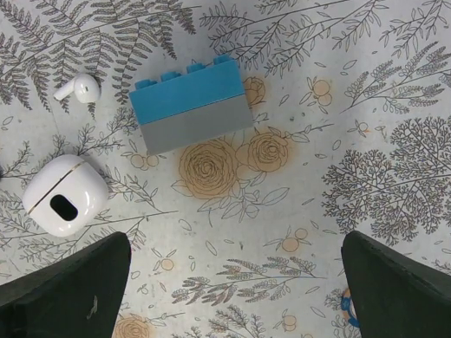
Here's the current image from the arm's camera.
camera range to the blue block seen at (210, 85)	20.8 centimetres
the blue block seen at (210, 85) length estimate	6.3 centimetres
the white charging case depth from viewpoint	23.7 centimetres
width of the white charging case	5.2 centimetres
